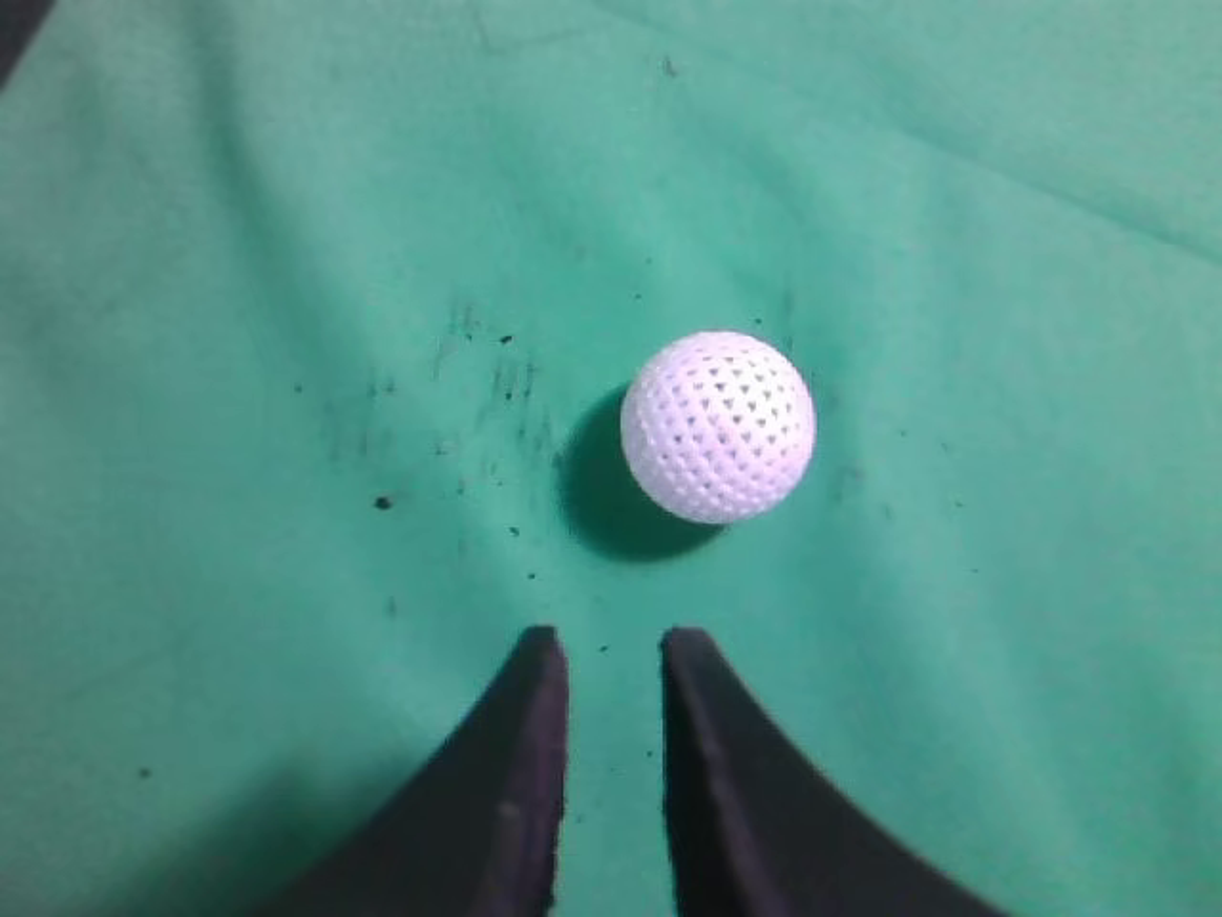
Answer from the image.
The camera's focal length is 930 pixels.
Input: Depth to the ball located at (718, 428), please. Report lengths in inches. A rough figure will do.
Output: Approximately 7 inches
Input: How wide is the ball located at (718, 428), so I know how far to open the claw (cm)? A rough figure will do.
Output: Approximately 4 centimeters
